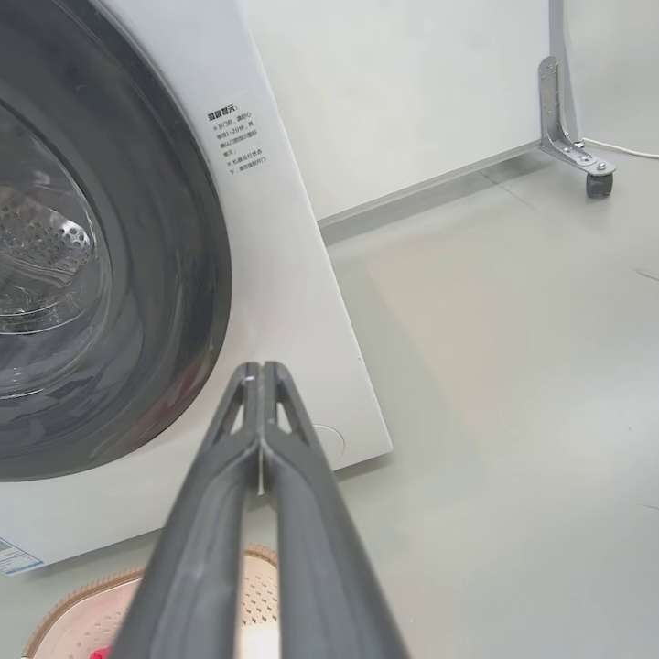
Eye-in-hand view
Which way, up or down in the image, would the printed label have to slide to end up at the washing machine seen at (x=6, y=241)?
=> down
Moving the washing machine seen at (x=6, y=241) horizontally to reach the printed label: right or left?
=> right
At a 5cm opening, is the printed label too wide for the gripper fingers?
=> no
